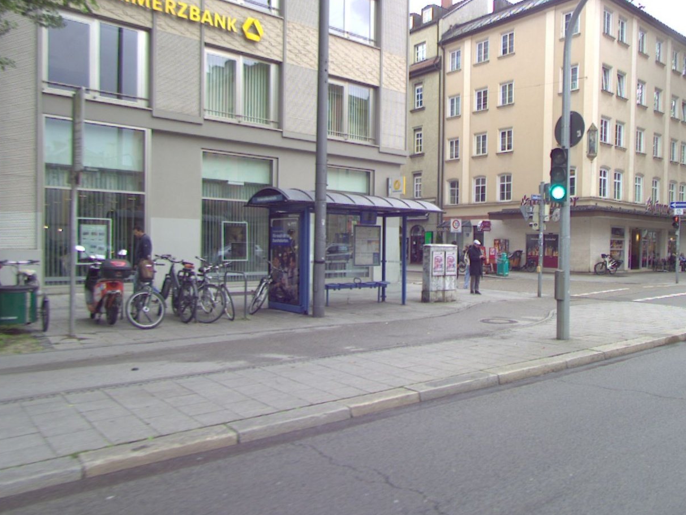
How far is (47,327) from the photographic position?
9.01 m

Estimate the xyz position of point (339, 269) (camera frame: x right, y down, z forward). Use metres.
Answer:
(-0.12, 0.42, 21.10)

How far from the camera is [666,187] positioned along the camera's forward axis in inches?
1444

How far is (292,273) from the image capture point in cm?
1224

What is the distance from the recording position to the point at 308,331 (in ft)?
31.2

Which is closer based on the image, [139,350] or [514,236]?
[139,350]

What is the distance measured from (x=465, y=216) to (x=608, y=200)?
32.1ft

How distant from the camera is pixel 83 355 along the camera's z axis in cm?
750

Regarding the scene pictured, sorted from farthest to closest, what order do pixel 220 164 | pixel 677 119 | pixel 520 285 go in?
pixel 677 119 > pixel 520 285 > pixel 220 164

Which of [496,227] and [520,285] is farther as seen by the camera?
[496,227]

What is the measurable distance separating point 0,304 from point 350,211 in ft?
26.5

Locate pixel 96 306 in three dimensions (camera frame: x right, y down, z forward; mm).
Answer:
(-4186, 801, 9924)

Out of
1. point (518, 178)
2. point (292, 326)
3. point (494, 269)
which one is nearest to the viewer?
point (292, 326)

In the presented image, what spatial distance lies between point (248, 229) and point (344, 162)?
4.37 metres

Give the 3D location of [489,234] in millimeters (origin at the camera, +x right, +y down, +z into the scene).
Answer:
(9861, -1511, 37141)

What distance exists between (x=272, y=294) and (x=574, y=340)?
6729 millimetres

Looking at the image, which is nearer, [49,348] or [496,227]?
[49,348]

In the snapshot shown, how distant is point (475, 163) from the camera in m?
38.1

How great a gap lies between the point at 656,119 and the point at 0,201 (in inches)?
1450

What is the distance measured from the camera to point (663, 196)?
3662 cm

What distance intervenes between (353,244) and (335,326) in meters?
4.53

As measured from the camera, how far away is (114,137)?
16317 mm

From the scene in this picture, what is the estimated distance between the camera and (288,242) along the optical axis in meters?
12.4
